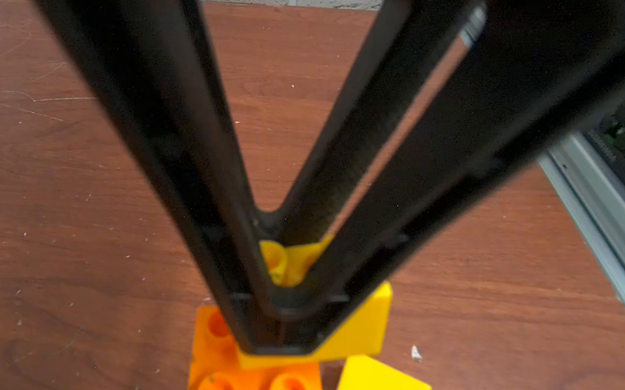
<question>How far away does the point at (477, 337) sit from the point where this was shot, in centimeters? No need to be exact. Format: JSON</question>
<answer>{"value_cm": 18}</answer>
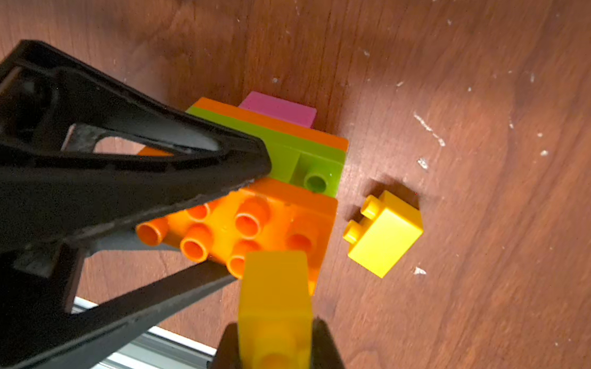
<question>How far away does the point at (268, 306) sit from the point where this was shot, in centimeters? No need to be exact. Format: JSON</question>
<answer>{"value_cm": 8}</answer>
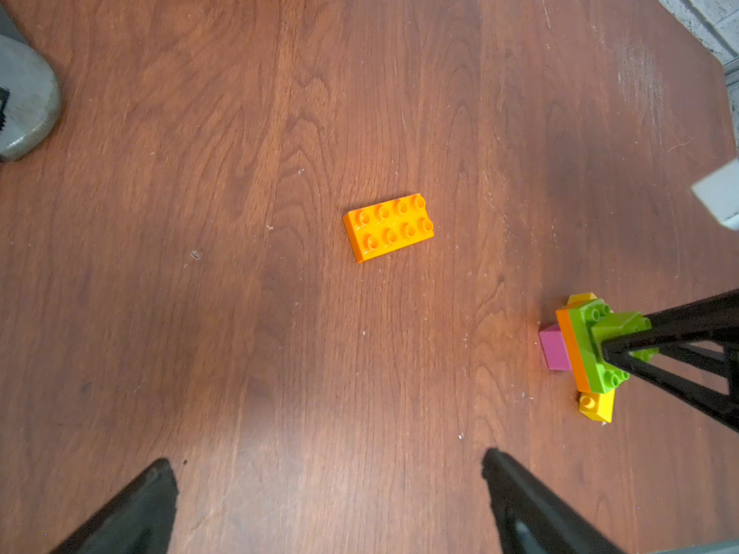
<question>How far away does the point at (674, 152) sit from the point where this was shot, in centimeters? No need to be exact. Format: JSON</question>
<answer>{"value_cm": 50}</answer>
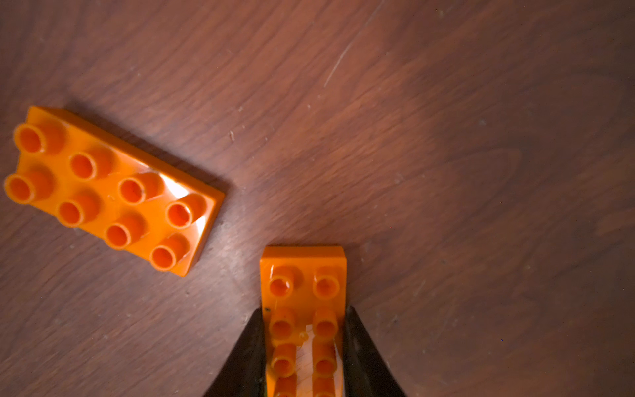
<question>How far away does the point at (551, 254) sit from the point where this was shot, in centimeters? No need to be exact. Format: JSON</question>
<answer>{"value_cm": 9}</answer>
